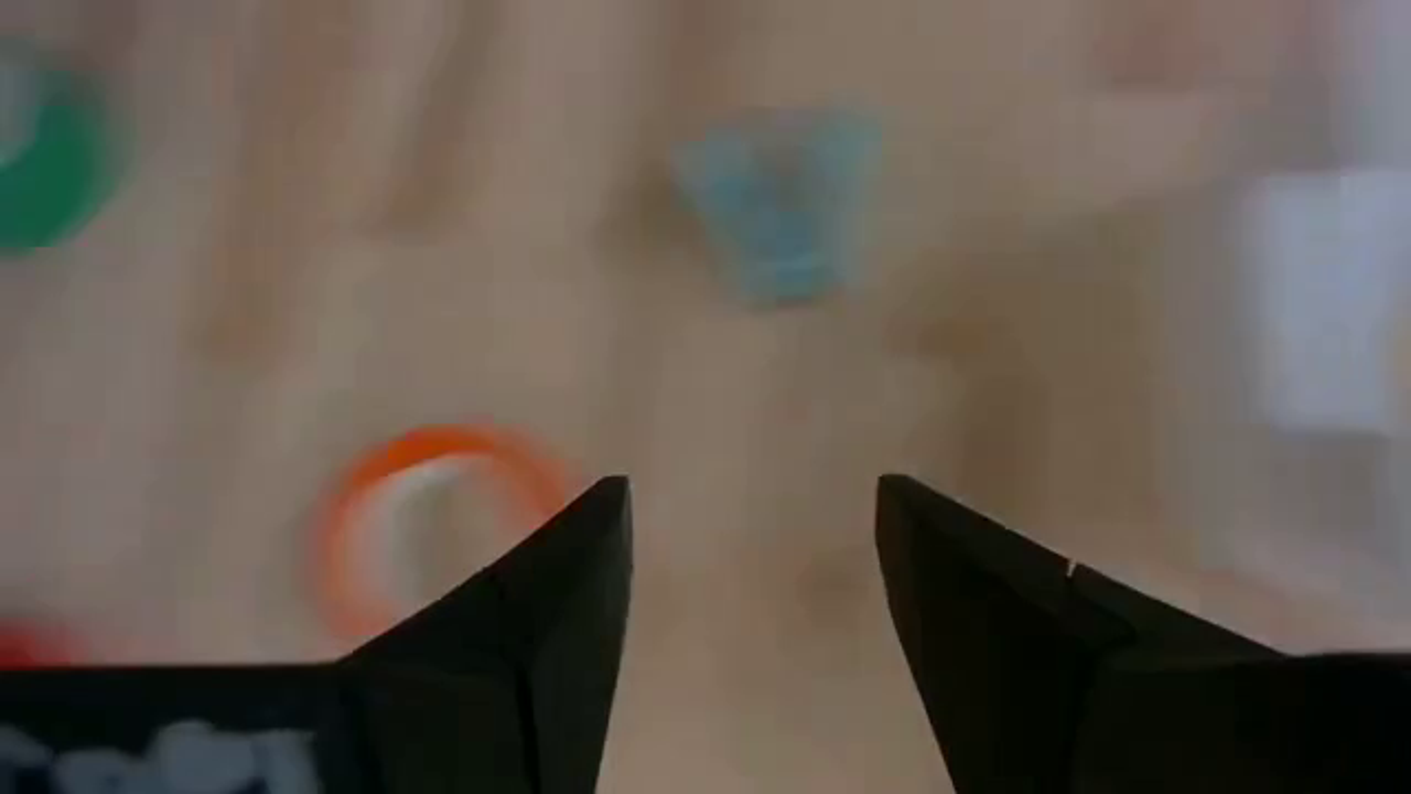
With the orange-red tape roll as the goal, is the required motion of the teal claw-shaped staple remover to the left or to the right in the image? left
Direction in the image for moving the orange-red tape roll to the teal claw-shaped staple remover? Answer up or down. up
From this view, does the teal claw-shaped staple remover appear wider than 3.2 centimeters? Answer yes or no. yes
